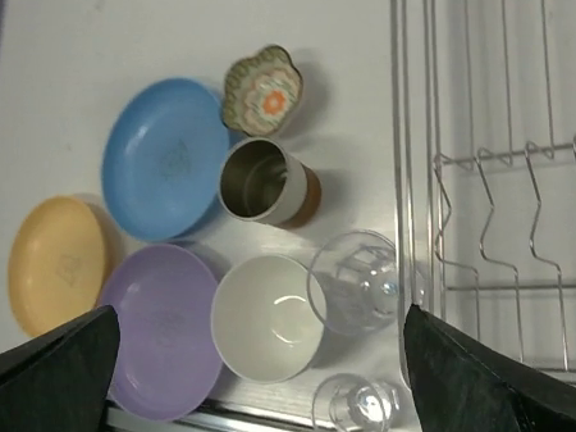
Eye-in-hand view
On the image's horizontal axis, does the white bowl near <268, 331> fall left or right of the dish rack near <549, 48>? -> left
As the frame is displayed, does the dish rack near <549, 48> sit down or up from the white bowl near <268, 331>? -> up
